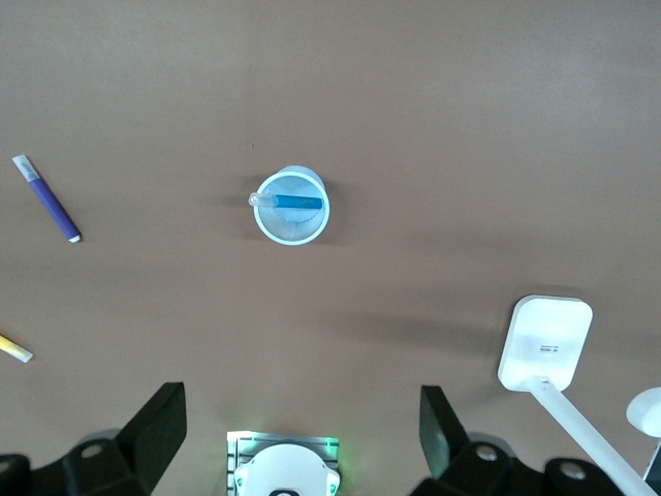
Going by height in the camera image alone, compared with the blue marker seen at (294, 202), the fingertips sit lower.
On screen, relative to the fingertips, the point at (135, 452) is lower.
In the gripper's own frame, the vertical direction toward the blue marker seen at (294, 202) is up.
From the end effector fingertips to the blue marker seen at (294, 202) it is 398 millimetres.
